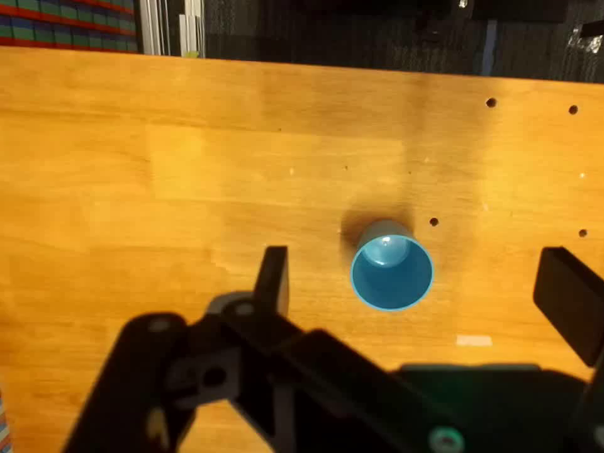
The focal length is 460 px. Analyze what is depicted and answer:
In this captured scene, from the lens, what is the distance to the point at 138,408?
84 mm

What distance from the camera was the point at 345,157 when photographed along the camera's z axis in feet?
1.590

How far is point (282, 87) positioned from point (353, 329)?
11.20 inches

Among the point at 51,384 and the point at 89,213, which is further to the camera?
the point at 51,384

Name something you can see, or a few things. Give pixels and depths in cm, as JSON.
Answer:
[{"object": "cup", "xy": [391, 274], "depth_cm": 50.8}]

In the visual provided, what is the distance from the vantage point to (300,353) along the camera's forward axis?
0.090 metres

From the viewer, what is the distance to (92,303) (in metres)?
0.575

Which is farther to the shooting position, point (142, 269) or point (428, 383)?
point (142, 269)

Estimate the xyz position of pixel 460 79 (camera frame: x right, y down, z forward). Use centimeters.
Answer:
(15.7, -14.6, 44.8)

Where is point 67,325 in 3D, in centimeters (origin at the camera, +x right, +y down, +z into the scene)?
(-28.7, 12.2, 58.9)

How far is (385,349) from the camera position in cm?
54.5

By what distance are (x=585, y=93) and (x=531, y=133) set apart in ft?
0.200

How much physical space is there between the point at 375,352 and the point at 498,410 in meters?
0.484

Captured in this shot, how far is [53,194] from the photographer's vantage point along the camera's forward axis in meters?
0.537

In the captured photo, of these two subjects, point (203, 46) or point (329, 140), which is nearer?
point (329, 140)

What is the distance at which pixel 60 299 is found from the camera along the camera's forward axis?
1.897ft

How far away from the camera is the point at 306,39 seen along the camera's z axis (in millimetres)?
1200

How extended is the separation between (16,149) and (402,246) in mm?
436
